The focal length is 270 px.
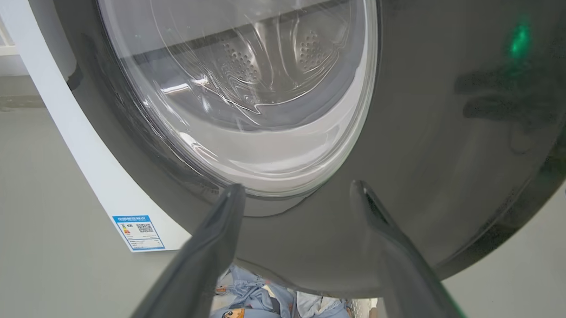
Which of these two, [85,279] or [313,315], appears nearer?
[313,315]

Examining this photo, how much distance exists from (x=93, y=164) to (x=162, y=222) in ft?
0.521

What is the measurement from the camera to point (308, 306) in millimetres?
448

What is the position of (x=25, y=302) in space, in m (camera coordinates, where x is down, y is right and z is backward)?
(0.270, -0.486, -0.524)

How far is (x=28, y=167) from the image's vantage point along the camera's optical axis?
0.863 meters

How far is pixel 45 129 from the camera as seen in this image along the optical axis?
1.057 metres

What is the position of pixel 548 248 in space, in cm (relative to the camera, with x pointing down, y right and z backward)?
(21.6, 62.8, -57.0)

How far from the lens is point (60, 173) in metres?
0.832

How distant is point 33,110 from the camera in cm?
120.6

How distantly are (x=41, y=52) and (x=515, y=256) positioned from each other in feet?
3.044

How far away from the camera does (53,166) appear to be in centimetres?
85.9

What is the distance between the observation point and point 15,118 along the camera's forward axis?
1137 mm

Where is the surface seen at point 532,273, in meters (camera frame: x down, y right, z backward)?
(0.251, 0.538, -0.527)

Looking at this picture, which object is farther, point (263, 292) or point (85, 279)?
point (85, 279)

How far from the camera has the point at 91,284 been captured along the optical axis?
551 millimetres

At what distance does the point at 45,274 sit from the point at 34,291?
0.037 meters

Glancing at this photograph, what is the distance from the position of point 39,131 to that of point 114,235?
727 mm

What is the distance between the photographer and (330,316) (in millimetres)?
417

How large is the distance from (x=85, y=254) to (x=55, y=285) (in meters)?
0.073

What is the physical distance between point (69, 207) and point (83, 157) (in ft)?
1.298
